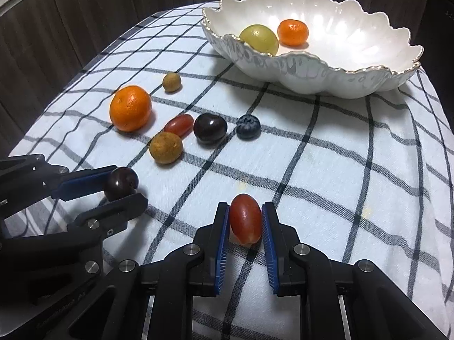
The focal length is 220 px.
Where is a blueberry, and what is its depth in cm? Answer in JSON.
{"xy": [248, 126], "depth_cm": 17.9}
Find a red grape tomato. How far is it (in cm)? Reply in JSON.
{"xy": [245, 218], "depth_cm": 11.6}
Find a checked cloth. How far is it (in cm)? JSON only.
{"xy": [365, 161], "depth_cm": 16.6}
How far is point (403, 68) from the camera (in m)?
0.18
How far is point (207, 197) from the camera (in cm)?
15.4
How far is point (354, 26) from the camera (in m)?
0.28
